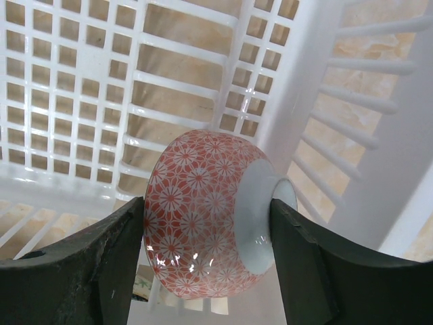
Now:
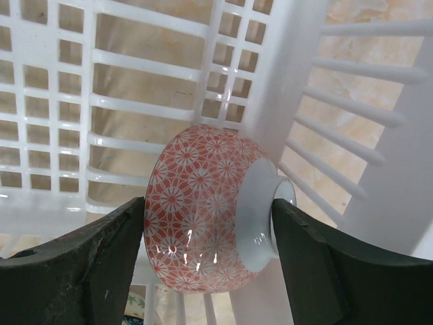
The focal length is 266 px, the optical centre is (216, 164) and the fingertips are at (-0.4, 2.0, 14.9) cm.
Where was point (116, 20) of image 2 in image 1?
[154, 48]
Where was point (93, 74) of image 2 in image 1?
[132, 88]
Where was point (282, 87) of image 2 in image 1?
[292, 108]
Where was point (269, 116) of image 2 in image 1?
[280, 133]
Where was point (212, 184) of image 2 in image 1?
[211, 182]
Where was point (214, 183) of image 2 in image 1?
[213, 181]
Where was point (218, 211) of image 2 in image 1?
[217, 209]
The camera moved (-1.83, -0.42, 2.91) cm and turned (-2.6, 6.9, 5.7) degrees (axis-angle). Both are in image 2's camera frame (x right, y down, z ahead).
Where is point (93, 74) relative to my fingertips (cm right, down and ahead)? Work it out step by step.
In image 1: (132, 88)
Lens distortion: small
With the camera's turn undone = (132, 88) rotated by (2.6, -6.9, -5.7) degrees = (85, 82)
Shift in x = 85 - 93 = -8 px, too small to triangulate
Depth by eye ~ 18.0 cm
Right of the camera = (x - centre x) * depth / focal length = (93 - 216) * 18.0 / 266 = -8.3 cm
Down from the camera = (y - centre y) * depth / focal length = (74 - 164) * 18.0 / 266 = -6.1 cm
From the fingertips = (right, down, depth) - fingertips = (-8.3, -6.1, 18.0) - (-0.4, 2.0, 14.9) = (-7.9, -8.1, 3.1) cm
Between the fingers? no
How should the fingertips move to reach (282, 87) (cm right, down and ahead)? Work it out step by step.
In image 1: (292, 108)
Lens distortion: small
With the camera's turn undone = (292, 108) rotated by (2.6, -6.9, -5.7) degrees = (253, 91)
Shift in x = 253 - 282 = -29 px
Pixels from centre = 253 - 216 = 37 px
Depth = (focal length * move right - pixels from centre * move ahead) / shift = (266 * (-1.83) - 37 * 2.91) / (-29) = (-486.78 - 107.67) / (-29) = -594.45 / (-29) = 20.5 cm
Right of the camera = (x - centre x) * depth / focal length = (282 - 216) * 20.5 / 266 = 5.1 cm
Down from the camera = (y - centre y) * depth / focal length = (87 - 164) * 20.5 / 266 = -5.9 cm
From the fingertips = (right, down, depth) - fingertips = (5.1, -5.9, 20.5) - (-0.4, 2.0, 14.9) = (5.5, -7.9, 5.6) cm
Between the fingers? no
